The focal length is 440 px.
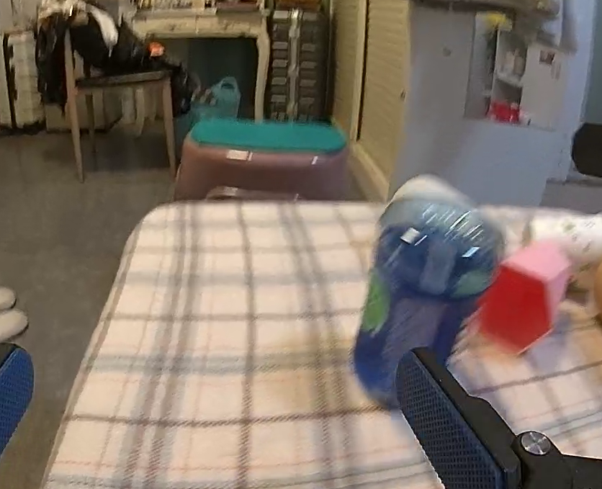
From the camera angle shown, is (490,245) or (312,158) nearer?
(490,245)

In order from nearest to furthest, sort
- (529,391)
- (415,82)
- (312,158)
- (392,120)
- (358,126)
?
(529,391) → (312,158) → (415,82) → (392,120) → (358,126)

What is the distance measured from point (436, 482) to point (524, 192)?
1.468 meters

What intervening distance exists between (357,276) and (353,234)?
7.0cm

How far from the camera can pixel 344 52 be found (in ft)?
7.151

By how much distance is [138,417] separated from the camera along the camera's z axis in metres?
0.220

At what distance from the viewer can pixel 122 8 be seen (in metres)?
2.241

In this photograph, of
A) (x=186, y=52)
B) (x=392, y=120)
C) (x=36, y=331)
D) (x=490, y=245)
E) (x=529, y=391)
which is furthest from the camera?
(x=186, y=52)

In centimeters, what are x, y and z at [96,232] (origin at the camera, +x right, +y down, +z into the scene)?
(-68.2, -3.7, 137.2)

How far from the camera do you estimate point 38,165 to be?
186.9cm

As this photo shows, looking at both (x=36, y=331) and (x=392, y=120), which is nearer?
(x=36, y=331)

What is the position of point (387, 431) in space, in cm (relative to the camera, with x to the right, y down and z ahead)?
(5.3, 10.4, 23.3)

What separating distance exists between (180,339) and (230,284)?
73 mm

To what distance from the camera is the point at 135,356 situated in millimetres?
260

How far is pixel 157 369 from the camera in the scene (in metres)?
0.255

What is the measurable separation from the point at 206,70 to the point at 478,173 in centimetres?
168.8

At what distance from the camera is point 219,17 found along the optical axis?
2.071 m

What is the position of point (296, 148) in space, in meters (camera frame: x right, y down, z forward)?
(-0.006, -0.176, 0.807)

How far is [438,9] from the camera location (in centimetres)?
109.3

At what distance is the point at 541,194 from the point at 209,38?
1891mm

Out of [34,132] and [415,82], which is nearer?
[415,82]

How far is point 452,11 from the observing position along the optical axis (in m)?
1.106

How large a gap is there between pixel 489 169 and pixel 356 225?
3.665 ft
